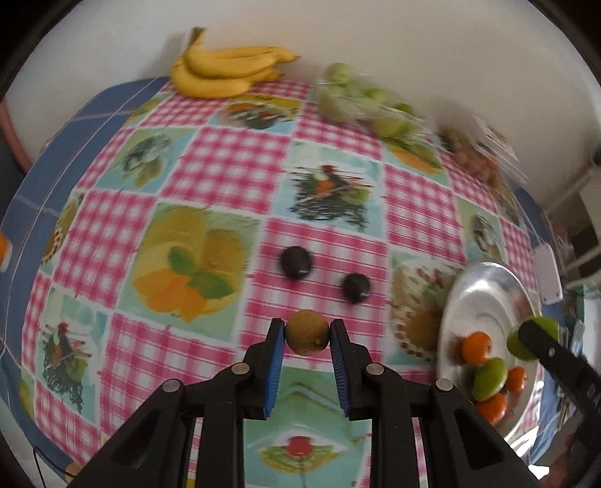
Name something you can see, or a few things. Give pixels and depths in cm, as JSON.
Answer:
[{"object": "table", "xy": [233, 165], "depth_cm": 22.8}, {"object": "brown kiwi", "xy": [308, 332], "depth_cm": 10.8}]

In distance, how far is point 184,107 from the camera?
0.263 meters

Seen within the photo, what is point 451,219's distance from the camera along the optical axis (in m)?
0.260

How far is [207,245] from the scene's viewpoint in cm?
19.1

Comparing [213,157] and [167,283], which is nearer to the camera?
[167,283]

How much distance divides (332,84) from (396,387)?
36.7 centimetres

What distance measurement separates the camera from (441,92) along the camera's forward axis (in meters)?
0.290

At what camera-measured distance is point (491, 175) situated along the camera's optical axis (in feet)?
1.043

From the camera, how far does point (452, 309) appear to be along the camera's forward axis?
207 mm

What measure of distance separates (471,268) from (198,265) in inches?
10.42

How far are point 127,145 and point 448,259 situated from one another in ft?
1.469

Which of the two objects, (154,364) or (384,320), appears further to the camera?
(384,320)

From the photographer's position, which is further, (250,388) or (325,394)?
(325,394)

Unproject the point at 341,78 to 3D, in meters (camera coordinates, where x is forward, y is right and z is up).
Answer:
(0.266, 0.057, 0.285)

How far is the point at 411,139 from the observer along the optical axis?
0.277 meters

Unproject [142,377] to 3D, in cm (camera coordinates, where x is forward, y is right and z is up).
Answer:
(13.7, -13.3, -9.3)

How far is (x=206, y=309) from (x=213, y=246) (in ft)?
0.184

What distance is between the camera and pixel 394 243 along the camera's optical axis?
8.91 inches
